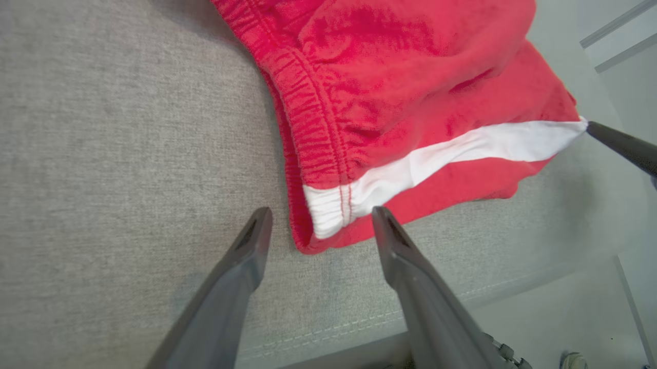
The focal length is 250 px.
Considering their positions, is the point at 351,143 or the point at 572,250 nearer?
the point at 351,143

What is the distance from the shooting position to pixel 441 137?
15.7 cm

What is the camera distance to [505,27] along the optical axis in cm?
14.0

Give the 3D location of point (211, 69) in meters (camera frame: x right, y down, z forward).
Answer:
(-0.059, -0.055, 0.128)

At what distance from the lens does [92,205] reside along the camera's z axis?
99 millimetres

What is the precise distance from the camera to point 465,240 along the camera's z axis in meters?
0.184

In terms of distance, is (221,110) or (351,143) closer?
(351,143)

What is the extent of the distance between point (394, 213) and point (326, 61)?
90 millimetres

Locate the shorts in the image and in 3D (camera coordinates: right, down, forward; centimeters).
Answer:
(390,87), at (2.7, -3.9, 11.0)

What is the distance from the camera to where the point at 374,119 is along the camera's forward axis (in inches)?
4.20

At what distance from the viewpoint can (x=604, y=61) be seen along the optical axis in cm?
83.5

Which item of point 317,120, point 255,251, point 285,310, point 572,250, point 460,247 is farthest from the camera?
point 572,250

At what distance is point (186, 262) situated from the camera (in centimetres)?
10.9

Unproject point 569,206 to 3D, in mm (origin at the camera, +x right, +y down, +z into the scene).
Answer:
(258, 30, 260)

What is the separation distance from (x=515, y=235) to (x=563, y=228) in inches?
3.38

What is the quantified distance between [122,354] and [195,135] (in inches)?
3.69

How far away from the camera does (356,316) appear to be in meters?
0.141

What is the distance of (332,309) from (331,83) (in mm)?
114
